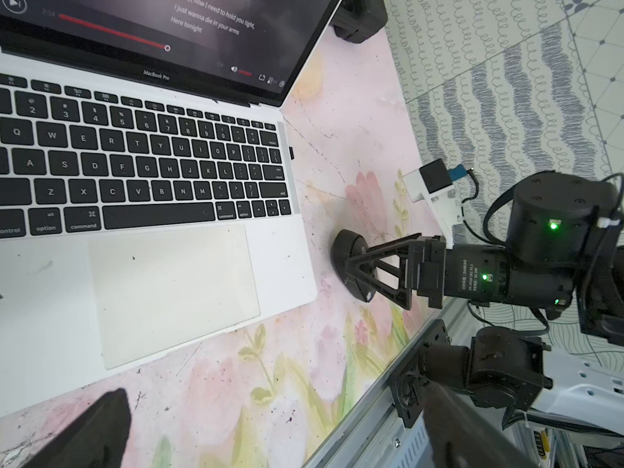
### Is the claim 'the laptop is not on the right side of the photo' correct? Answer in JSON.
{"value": "yes"}

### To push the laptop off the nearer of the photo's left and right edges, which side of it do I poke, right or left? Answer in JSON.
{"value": "right"}

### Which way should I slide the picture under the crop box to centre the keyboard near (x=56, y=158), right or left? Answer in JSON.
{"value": "right"}

